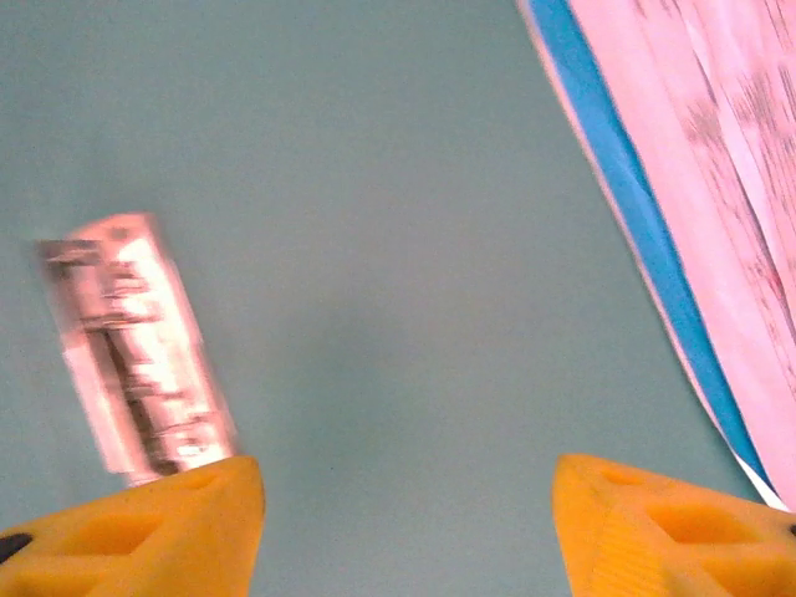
Expressed in the hand's own frame, the displacement to the folder is 12.5 centimeters right, 3.0 centimeters up and 13.9 centimeters forward.
Aiming the end effector at the files requires, in the camera image, a move up.
The depth of the blurred white printed strip is 16.4 centimeters.
The axial distance from the jaws to the files is 14.4 centimeters.
The horizontal offset in the image from the tool tip to the blurred white printed strip is 9.0 centimeters left.
